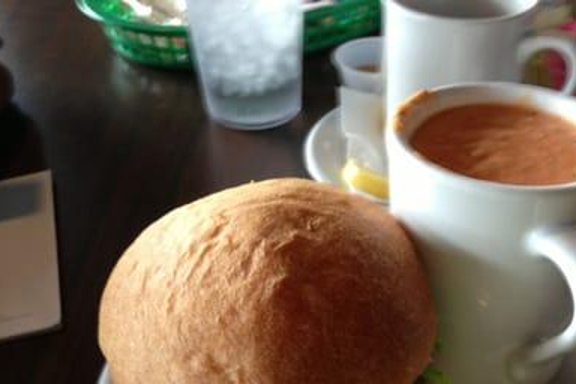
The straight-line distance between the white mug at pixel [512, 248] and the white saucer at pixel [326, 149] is 20.7 centimetres.
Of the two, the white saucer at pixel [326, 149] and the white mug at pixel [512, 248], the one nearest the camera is the white mug.
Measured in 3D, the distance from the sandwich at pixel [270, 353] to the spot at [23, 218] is 22.9 centimetres.
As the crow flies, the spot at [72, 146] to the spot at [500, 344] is 29.3 centimetres.
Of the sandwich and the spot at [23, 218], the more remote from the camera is the spot at [23, 218].
